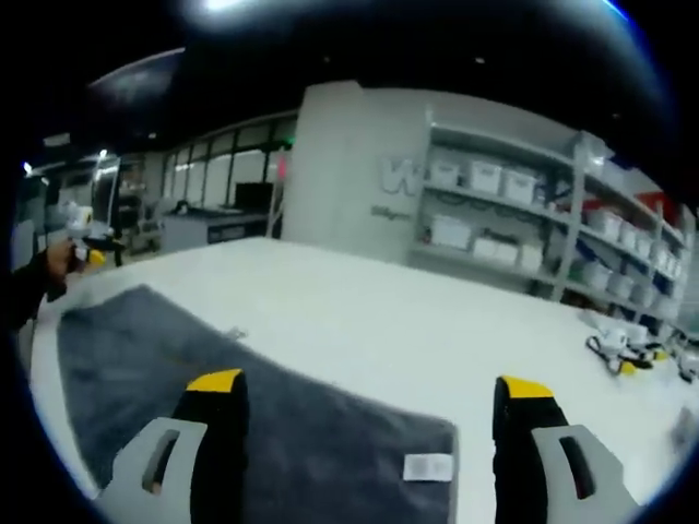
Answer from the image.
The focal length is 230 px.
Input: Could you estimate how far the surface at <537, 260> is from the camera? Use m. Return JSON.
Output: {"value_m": 1.83}
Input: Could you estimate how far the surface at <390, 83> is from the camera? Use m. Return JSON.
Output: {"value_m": 2.11}
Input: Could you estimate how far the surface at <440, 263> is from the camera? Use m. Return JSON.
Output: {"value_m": 2.45}
